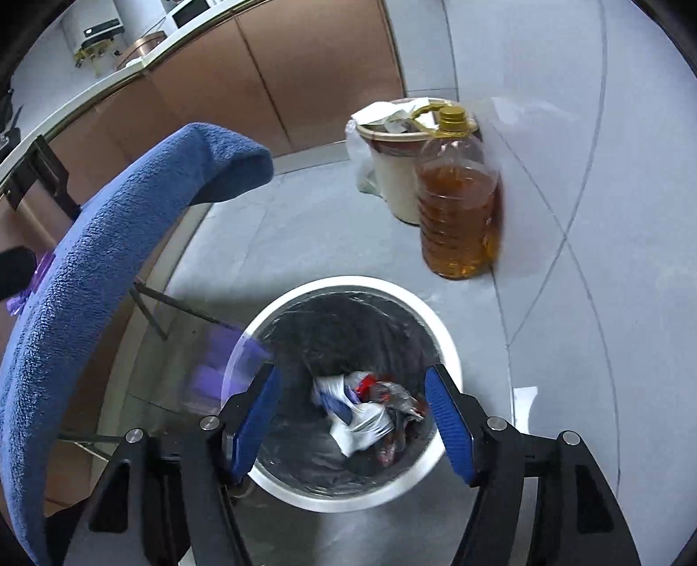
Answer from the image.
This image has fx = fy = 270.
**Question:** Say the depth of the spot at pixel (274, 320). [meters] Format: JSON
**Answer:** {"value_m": 0.31}

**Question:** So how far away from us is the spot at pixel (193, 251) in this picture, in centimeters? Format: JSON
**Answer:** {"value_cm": 94}

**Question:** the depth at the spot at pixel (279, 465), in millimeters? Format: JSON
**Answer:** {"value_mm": 230}

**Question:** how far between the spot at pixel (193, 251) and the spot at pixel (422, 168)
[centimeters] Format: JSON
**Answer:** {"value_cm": 89}

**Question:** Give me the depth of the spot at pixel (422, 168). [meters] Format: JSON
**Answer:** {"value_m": 0.44}

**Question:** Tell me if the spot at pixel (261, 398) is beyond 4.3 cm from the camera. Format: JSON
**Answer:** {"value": true}

